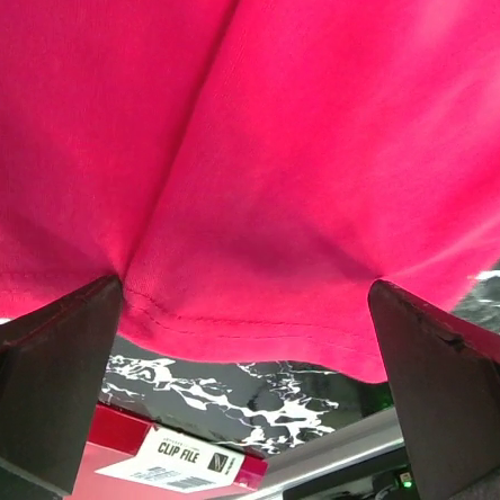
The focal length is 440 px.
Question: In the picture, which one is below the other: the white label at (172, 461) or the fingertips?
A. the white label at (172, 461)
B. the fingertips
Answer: A

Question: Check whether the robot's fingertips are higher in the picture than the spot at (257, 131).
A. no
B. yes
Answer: A

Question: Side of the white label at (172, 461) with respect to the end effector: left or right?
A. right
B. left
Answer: B

